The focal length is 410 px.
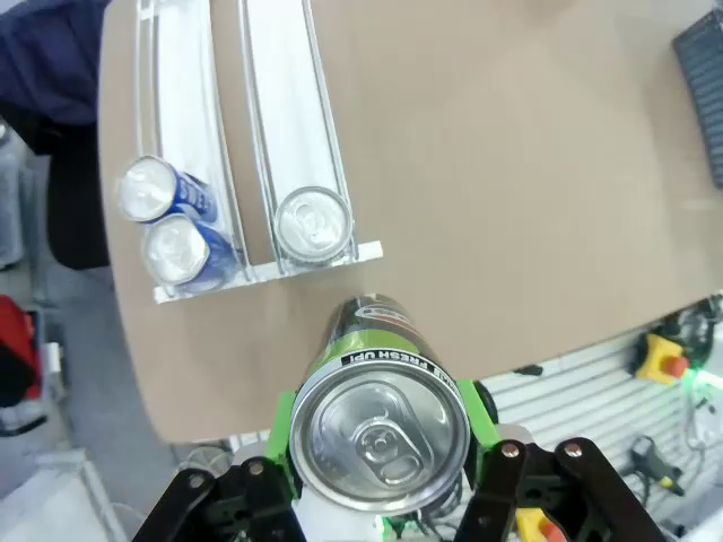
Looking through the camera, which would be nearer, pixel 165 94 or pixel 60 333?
pixel 165 94

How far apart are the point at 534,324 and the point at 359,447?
1.277 feet

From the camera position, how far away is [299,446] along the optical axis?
0.385 ft

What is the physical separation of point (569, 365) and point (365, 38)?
0.567 meters

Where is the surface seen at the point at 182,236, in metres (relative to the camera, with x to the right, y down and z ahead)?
(-0.135, -0.040, 0.271)

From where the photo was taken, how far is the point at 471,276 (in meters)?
0.442

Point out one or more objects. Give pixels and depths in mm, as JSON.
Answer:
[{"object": "black can", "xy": [380, 411], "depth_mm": 119}]

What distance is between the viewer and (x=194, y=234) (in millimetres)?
272

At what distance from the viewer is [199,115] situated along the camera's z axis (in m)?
0.395

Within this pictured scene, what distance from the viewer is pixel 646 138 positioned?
46.7 cm

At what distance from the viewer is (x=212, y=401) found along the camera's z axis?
41.5 cm

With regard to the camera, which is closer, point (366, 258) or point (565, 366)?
point (366, 258)

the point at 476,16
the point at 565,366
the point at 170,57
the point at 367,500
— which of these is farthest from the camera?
the point at 565,366

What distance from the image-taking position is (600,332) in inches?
18.44

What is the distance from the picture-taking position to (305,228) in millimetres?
276

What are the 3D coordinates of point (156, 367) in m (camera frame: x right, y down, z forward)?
(-0.236, 0.084, 0.406)

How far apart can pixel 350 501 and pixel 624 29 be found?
0.716 m

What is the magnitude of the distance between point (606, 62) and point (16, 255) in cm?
172.2
